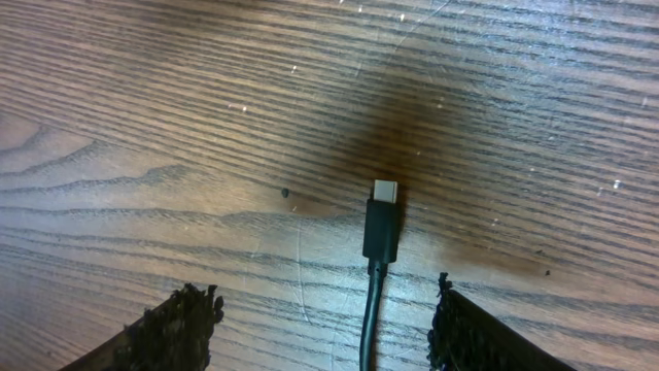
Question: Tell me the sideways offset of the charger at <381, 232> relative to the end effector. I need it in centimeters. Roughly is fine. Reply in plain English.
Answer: I'd say 2cm right.

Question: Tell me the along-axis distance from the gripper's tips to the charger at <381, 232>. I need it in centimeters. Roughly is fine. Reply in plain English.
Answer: Around 2cm forward.

